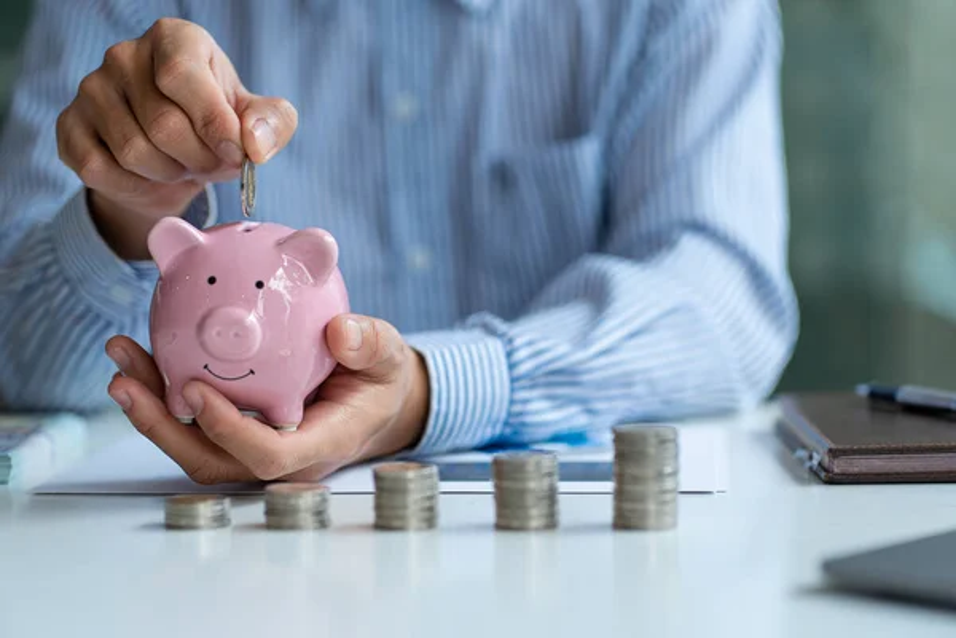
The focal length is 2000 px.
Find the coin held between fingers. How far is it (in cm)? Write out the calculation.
Location: (247, 187)
Opposite edges: (247, 157), (247, 216)
Apparent size = 216 - 157 = 59 px
Physical size: about 2.3 cm
Depth = focal length * physical size / apparent size = 2000 * 2.3 / 59 = 78.0 cm
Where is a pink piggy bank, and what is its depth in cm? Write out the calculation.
Location: (244, 313)
Opposite edges: (174, 217), (306, 399)
Apparent size = sqrt((306 - 174)^2 + (399 - 217)^2) = 225 px
Physical size: about 8.5 cm
Depth = focal length * physical size / apparent size = 2000 * 8.5 / 225 = 75.6 cm
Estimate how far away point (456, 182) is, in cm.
113.6
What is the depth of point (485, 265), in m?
1.137
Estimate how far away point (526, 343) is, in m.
0.941
